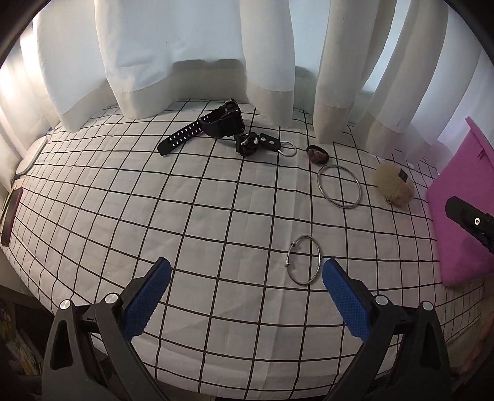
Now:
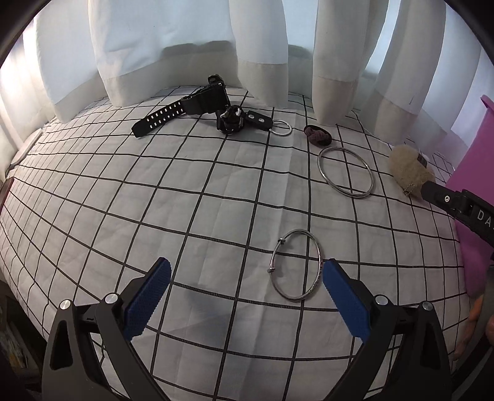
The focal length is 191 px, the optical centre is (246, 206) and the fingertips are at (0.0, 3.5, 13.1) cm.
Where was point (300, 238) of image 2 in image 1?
[305, 241]
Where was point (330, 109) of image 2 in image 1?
[328, 129]
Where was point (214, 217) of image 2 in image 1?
[243, 228]
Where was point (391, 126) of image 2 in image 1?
[380, 143]
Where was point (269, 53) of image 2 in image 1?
[278, 81]
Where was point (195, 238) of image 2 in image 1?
[232, 245]
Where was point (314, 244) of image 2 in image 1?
[315, 245]
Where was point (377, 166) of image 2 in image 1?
[365, 179]
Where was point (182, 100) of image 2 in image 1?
[203, 122]
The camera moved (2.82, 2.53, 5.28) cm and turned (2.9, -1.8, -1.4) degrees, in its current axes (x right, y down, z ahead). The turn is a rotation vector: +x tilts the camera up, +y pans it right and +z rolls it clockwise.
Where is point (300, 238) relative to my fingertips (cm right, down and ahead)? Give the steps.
Same point in image 1: (305, 241)
Lens distortion: too large to triangulate
Depth by eye ≈ 14.3 cm
Right of the camera = (x - centre x) · depth / focal length = (300 - 246) · 14.3 / 191 = 4.0 cm
Down from the camera = (y - centre y) · depth / focal length = (238 - 206) · 14.3 / 191 = 2.4 cm
From the fingertips = (right, down, depth) - fingertips = (4.0, 2.4, 14.3) - (0.0, 3.5, 13.1) = (4.0, -1.1, 1.2) cm
Would closing now pinch that exact spot? maybe
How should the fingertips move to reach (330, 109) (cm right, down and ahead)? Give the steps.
Same point in image 1: (328, 129)
Lens distortion: too large to triangulate
Depth by eye ≈ 20.7 cm
Right of the camera ≈ 10.9 cm
Down from the camera ≈ -12.7 cm
From the fingertips = (right, down, depth) - fingertips = (10.9, -12.7, 20.7) - (0.0, 3.5, 13.1) = (10.9, -16.2, 7.6) cm
Would closing now pinch that exact spot? no
